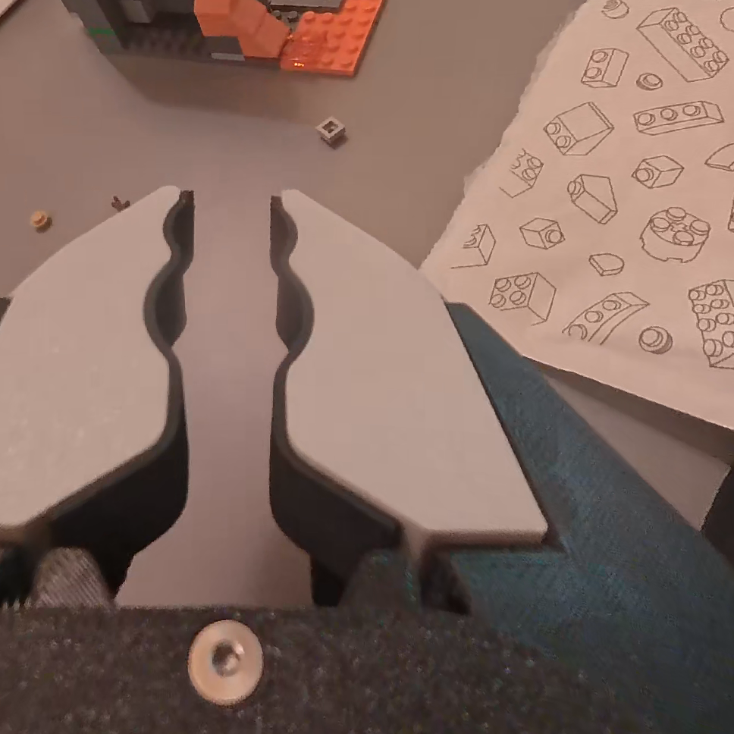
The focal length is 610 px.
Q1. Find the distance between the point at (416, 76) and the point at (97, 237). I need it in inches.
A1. Approximately 6.9 inches

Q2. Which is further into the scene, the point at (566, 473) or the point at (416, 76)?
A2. The point at (416, 76)

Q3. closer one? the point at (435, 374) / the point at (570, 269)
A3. The point at (435, 374)

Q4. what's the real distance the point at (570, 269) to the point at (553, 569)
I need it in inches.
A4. Approximately 5.5 inches

